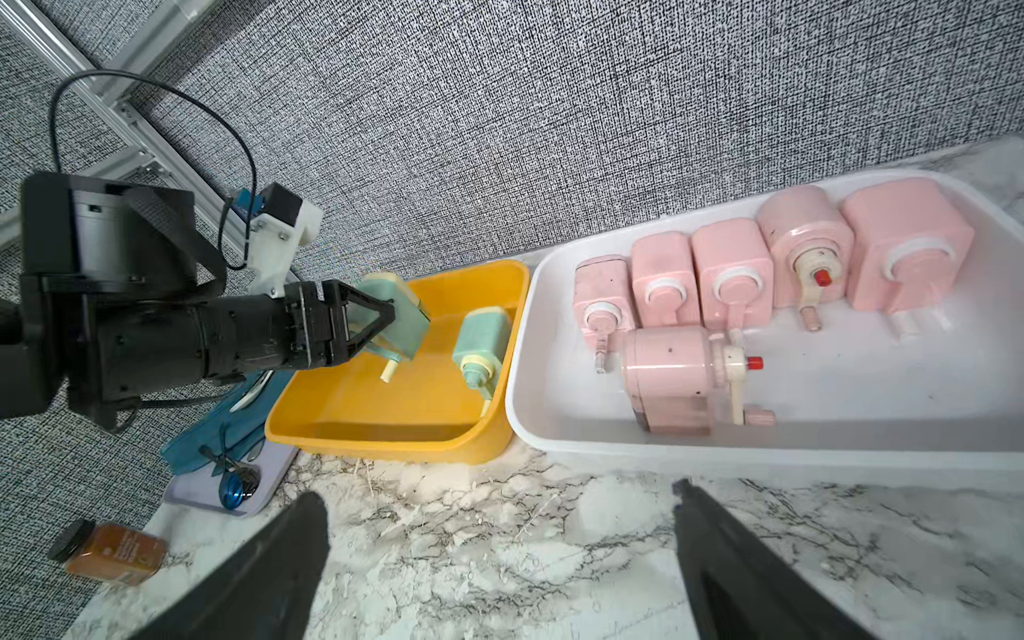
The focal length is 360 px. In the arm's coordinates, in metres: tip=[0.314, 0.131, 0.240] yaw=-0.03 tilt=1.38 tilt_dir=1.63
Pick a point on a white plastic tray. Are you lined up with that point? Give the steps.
White plastic tray: at (890, 412)
Where the gripper would land if it went straight down: below the image
Error right in the image ~ 0.206 m
Error up in the image ~ 0.117 m
Image right, in the arm's axes = (cos(yaw), sin(yaw)) = (cos(-0.03), sin(-0.03)) = (1.000, -0.030)
Image up, in the arm's axes = (-sin(yaw), cos(yaw)) = (0.030, 1.000)
Move = error right * image right + error up * image up = 0.206 * (1.000, -0.030) + 0.117 * (0.030, 1.000) = (0.210, 0.111) m
New position = tip + move = (0.314, 0.131) + (0.210, 0.111) = (0.524, 0.242) m
Length of the move = sqrt(0.210**2 + 0.111**2) = 0.238 m
Lined up (within 0.02 m)? 0.238 >= 0.02, so no
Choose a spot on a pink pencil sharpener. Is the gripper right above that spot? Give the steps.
Pink pencil sharpener: at (666, 296)
Where the gripper would land if it went straight down: below the image
Error right in the image ~ 0.097 m
Error up in the image ~ 0.224 m
Image right, in the arm's axes = (cos(yaw), sin(yaw)) = (cos(-0.03), sin(-0.03)) = (1.000, -0.030)
Image up, in the arm's axes = (-sin(yaw), cos(yaw)) = (0.030, 1.000)
Move = error right * image right + error up * image up = 0.097 * (1.000, -0.030) + 0.224 * (0.030, 1.000) = (0.104, 0.221) m
New position = tip + move = (0.314, 0.131) + (0.104, 0.221) = (0.418, 0.352) m
Length of the move = sqrt(0.104**2 + 0.221**2) = 0.244 m
Lined up (within 0.02 m)? 0.244 >= 0.02, so no
